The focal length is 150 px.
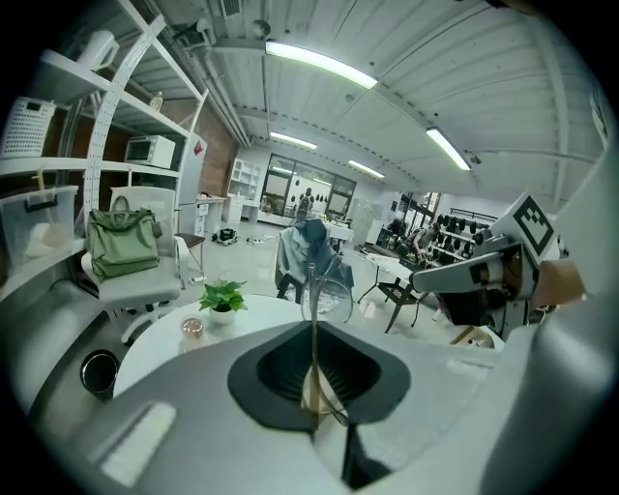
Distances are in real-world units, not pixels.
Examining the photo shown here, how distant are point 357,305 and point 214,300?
174.2cm

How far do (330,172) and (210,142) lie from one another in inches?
129.84

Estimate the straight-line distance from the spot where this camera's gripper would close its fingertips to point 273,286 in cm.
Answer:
159.1

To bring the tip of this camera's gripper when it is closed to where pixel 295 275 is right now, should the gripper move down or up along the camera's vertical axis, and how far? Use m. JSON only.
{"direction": "down", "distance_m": 0.111}

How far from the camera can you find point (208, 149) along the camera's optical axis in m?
2.315

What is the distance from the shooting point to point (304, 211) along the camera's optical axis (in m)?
3.933

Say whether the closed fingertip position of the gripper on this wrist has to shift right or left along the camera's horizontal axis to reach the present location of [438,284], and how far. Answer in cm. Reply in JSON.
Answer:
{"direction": "right", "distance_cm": 13.3}

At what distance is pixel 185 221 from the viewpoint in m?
1.465

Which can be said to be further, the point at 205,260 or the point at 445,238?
the point at 445,238

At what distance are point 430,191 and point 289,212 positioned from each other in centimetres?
459.6

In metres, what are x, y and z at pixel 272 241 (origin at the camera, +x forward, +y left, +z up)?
(3.155, 0.880, 0.170)

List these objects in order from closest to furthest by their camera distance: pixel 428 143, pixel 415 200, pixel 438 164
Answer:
1. pixel 428 143
2. pixel 438 164
3. pixel 415 200

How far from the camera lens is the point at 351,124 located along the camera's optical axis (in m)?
2.332

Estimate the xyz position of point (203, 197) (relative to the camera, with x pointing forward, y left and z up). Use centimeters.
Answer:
(191.8, 170.2, 80.5)

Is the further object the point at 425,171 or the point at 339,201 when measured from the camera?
the point at 339,201

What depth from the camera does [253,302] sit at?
377 mm

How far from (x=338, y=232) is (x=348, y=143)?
2307 millimetres

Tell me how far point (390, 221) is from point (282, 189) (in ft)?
12.209

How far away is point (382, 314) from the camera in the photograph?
1615mm

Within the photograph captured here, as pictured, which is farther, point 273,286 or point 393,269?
point 273,286

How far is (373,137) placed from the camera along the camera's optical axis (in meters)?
2.542

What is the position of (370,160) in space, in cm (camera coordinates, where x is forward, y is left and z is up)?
(332.5, -152.9, 232.5)

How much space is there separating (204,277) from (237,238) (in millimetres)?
1543

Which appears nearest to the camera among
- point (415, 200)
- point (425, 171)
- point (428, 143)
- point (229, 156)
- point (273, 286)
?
point (273, 286)

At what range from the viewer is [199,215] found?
187.4 centimetres

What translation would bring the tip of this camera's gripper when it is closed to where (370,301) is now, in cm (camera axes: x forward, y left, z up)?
(176.2, -79.8, -66.7)

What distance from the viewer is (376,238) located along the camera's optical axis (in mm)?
4787
